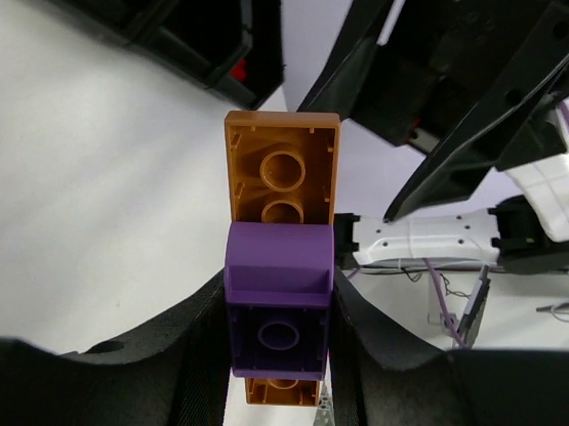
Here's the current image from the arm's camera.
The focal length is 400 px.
Operator: How far does the spot at pixel (103, 400) lie from the point of view of this shot (centimeters)?
Robot: 5
Operator: How far does the spot at pixel (19, 8) lie from the point of view of this shot (centimeters)?
Robot: 28
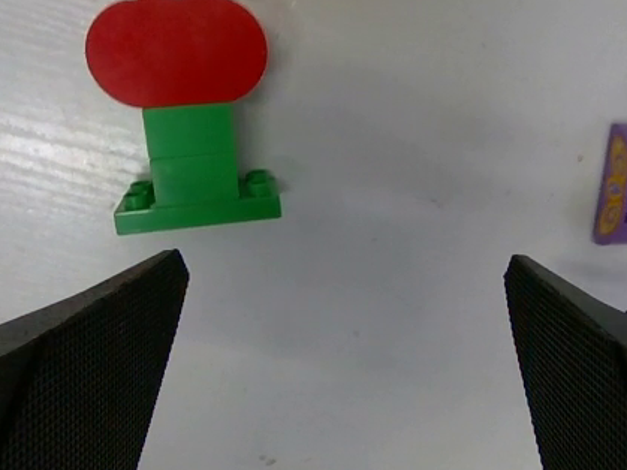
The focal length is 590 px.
Operator: How far does the spot at pixel (14, 261) lie from the point of view of this shot (centimeters)?
Robot: 26
Operator: How far does the spot at pixel (39, 133) lie from the point of view of this shot (centimeters)?
Robot: 25
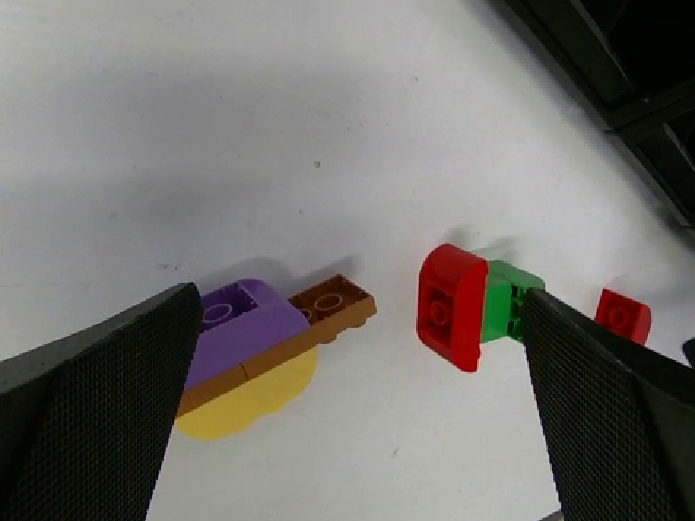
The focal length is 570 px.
Operator: How far does the spot at pixel (143, 99) lie from the point of view of this shot (centimeters)?
Robot: 21
Operator: How far does the spot at pixel (574, 461) lie from the point of view of this shot (centimeters)?
Robot: 11
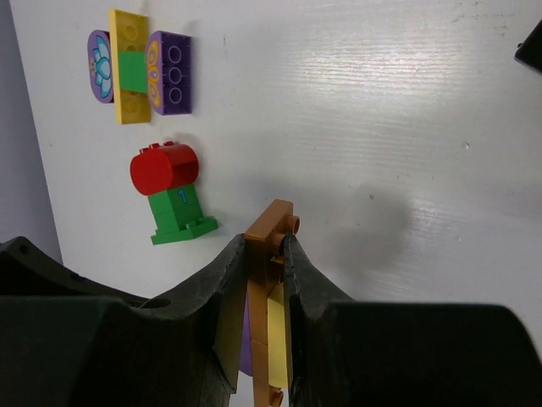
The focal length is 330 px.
Operator: How far does the spot at pixel (199, 76) lie from the point of view of this shot (centimeters)?
Robot: 28
Operator: How far does the spot at pixel (436, 250) lie from the point of view of this shot (centimeters)?
Robot: 21
